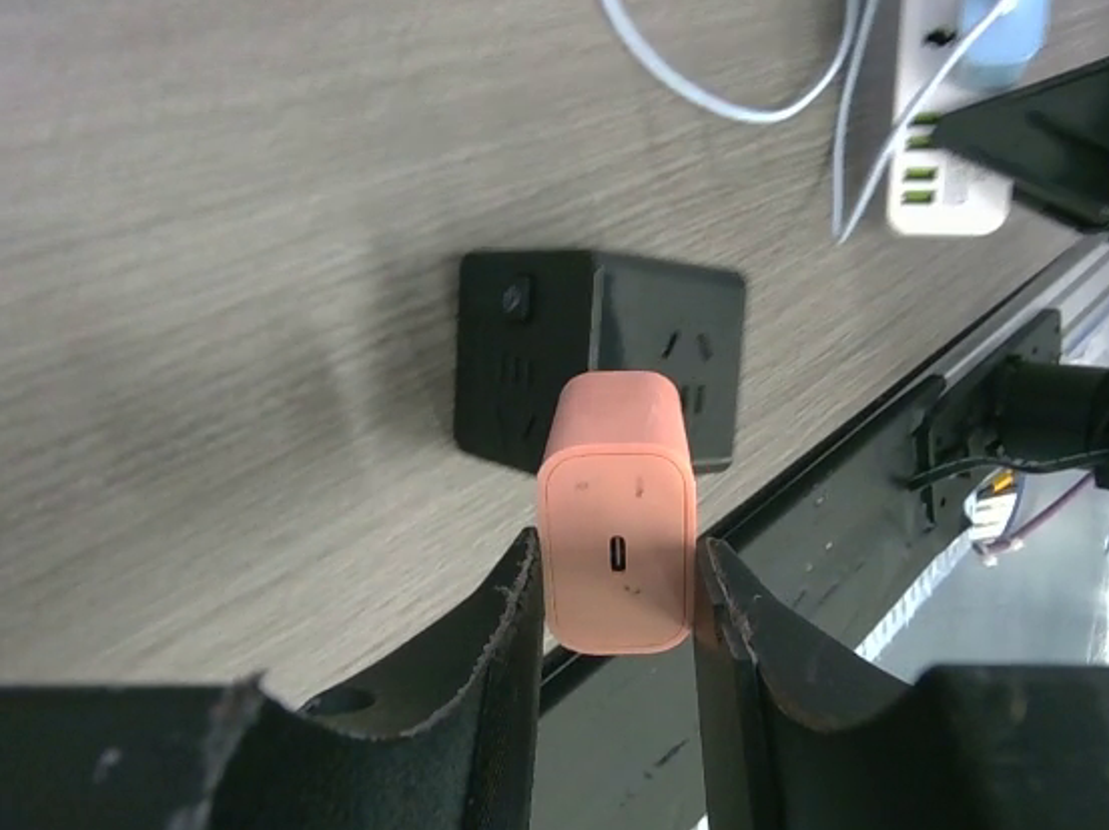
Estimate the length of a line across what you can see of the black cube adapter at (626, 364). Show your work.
True size: about 8.0 cm
Edges: (458, 357), (738, 369)
Size in pixels = sqrt((738 - 458)^2 + (369 - 357)^2) = 280 px
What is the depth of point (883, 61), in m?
0.361
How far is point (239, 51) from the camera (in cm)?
17.6
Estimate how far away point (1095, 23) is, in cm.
53.7
